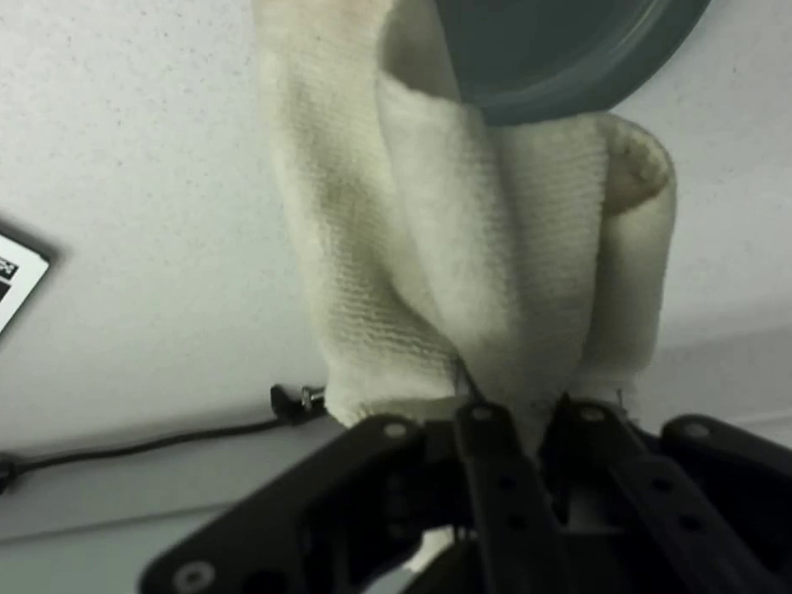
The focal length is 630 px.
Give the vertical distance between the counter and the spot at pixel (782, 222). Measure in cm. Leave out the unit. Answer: 0.0
